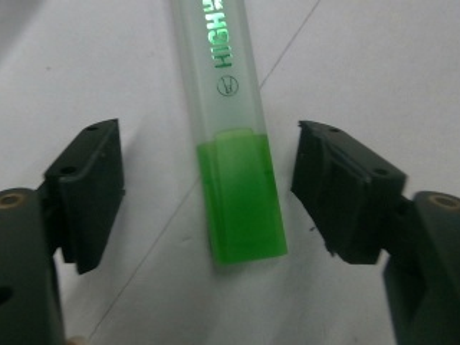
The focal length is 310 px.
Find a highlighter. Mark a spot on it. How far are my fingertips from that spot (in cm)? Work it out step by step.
Where the fingertips would meet: pixel (202, 159), depth ~ 10.8 cm
Highlighter: pixel (233, 151), depth ~ 9.8 cm
Ahead = object depth - fingertip depth = 9.8 - 10.8 = -1.0 cm
Right of the fingertips ~ 0.9 cm
Down from the fingertips ~ -0.2 cm
Distance = sqrt(ahead**2 + right**2 + down**2) = sqrt((-1.0)**2 + 0.9**2 + (-0.2)**2) = 1.4 cm
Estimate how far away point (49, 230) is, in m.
0.072
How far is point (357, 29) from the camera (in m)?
0.118
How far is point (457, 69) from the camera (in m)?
0.117
